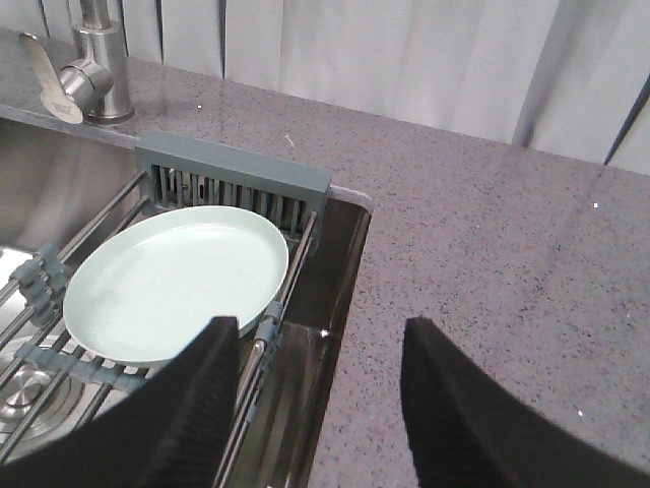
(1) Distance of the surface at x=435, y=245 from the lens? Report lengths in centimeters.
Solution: That's 44.3 cm.
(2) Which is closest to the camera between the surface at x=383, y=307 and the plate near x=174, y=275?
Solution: The closer one is the surface at x=383, y=307.
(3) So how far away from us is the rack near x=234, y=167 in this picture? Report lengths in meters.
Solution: I'd estimate 0.490 m.
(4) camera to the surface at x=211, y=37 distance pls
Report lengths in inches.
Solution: Maybe 24.2 in.
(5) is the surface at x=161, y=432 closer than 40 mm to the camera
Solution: No.
